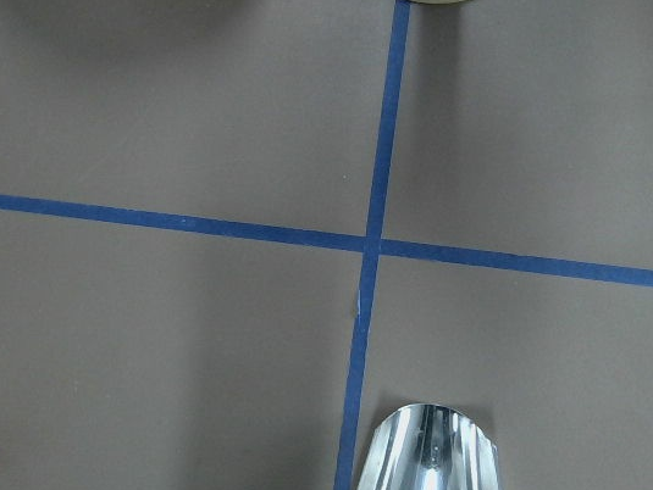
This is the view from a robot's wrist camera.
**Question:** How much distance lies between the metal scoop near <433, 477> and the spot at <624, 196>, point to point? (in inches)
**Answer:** 8in

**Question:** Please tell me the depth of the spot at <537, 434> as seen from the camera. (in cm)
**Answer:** 34cm

